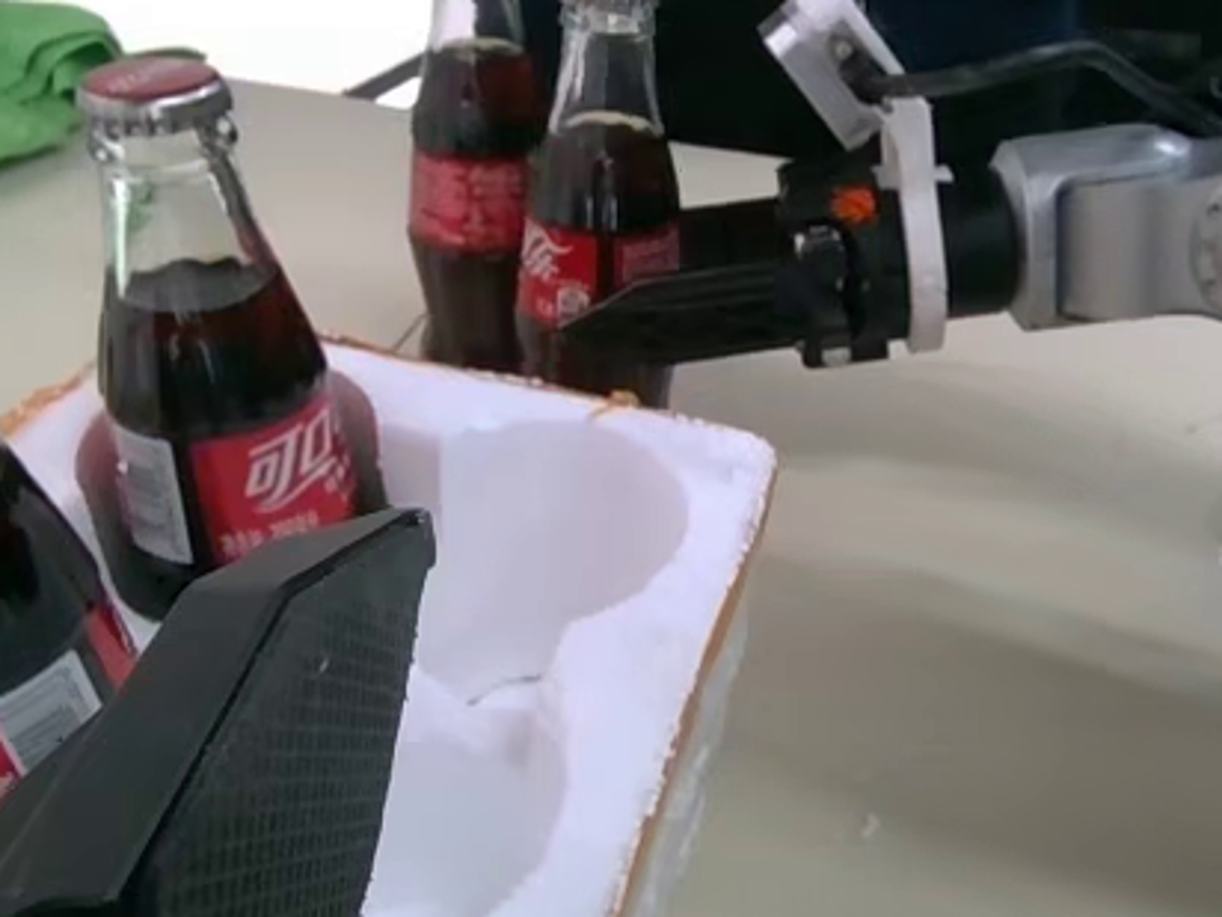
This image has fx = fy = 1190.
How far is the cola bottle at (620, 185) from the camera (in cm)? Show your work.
True span ≈ 4.4 cm
Edge pixels: (532, 179), (677, 190)
Apparent span = √((677 − 532)² + (190 − 179)²) = 145 px
Depth = focal length × true span ÷ apparent span = 1190 × 4.4 ÷ 145 = 36.1 cm
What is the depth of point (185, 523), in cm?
25.4
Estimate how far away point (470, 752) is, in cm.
22.6
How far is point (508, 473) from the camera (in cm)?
28.5
